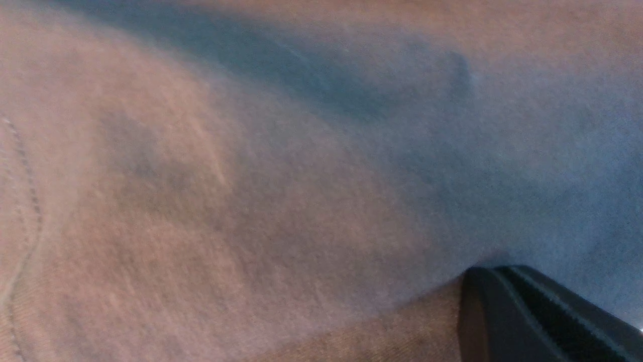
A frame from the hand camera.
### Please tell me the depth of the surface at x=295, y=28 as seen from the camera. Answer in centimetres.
12.0 centimetres

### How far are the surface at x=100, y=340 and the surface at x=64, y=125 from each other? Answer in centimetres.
5.5 centimetres

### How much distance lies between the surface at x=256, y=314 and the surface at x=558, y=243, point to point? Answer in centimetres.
8.0 centimetres

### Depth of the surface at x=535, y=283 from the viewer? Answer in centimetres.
10.1 centimetres

